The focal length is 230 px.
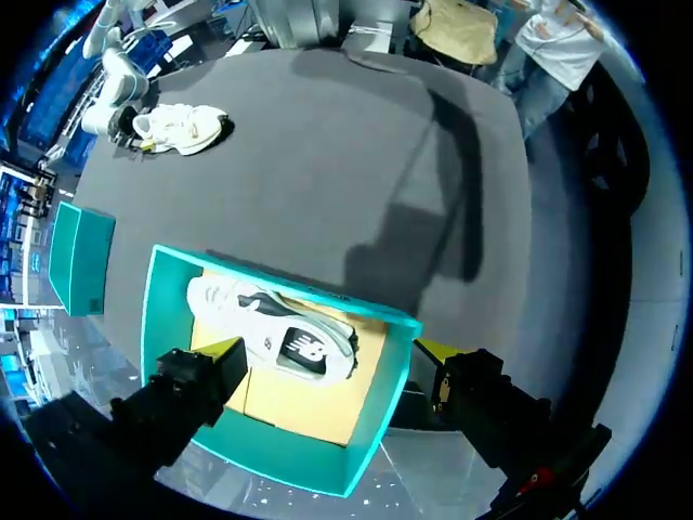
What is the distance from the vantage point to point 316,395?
1.150 feet

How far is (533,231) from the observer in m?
0.357

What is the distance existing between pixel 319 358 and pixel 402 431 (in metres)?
0.234

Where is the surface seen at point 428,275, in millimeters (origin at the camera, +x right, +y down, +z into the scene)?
(150, 28, 365)

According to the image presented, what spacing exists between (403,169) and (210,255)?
395 millimetres

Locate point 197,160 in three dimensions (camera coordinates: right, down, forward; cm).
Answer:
(-32.3, -22.5, 41.8)

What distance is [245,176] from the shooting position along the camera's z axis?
0.404 metres

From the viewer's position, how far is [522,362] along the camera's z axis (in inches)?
13.06

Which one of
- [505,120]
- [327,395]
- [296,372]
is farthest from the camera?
[505,120]

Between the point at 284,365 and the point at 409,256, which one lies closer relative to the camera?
the point at 284,365

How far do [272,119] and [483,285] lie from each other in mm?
537

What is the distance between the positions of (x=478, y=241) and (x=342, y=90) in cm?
42.4

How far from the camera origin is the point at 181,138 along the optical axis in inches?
14.44

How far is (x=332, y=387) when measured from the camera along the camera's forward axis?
0.352 metres

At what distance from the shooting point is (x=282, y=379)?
1.173 feet

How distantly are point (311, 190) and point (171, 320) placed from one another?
0.343m

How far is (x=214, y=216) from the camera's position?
1.312 ft

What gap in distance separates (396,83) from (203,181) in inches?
19.25

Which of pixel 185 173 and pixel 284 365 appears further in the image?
pixel 185 173

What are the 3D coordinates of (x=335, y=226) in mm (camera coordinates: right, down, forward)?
(-6, -54, 383)

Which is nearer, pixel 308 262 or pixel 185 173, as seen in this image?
pixel 308 262

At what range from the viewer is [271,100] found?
0.420 m

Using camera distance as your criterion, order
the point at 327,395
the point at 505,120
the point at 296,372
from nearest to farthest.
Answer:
the point at 296,372
the point at 327,395
the point at 505,120
